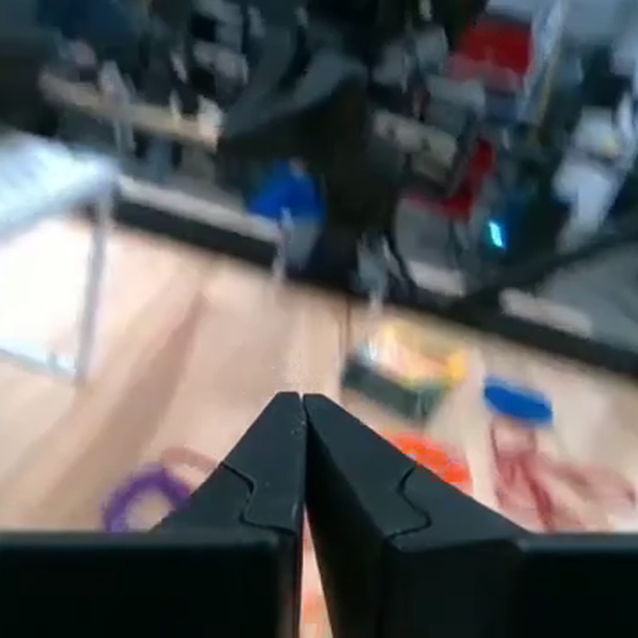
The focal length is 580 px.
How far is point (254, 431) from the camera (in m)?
0.087
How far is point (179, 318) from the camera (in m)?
0.482
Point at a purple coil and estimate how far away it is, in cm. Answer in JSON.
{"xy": [153, 481], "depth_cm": 30.4}
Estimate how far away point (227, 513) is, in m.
0.063
